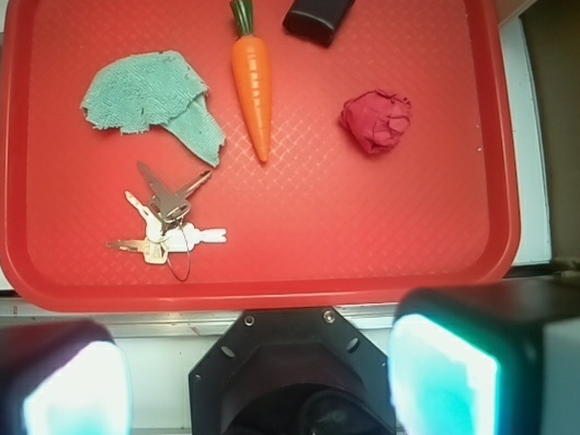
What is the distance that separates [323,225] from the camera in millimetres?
288

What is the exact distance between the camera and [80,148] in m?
0.27

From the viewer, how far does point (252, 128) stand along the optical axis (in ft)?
0.90

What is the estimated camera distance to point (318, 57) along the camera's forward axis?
0.29 metres

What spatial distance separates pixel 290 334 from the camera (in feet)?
0.87

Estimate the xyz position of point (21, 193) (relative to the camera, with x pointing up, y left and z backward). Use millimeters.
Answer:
(19, 212, -263)

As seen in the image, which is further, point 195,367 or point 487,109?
point 487,109

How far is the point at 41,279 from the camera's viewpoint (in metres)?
0.26

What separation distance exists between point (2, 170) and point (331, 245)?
265 millimetres

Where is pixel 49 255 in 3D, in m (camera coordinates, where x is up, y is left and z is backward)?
(-0.030, 0.188, -0.266)

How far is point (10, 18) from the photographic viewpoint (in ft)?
0.86

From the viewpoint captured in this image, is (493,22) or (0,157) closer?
(0,157)

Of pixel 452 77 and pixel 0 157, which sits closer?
pixel 0 157

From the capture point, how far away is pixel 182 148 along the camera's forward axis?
10.98 inches

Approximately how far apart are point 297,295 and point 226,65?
19.0cm

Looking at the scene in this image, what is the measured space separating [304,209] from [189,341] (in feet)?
0.45

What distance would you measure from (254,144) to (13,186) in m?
0.19

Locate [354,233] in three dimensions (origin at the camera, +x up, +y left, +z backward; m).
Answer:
(-0.013, -0.051, -0.291)

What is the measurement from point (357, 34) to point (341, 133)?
0.09m

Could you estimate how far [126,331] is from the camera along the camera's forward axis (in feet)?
0.89

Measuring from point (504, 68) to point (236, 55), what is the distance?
0.23 m
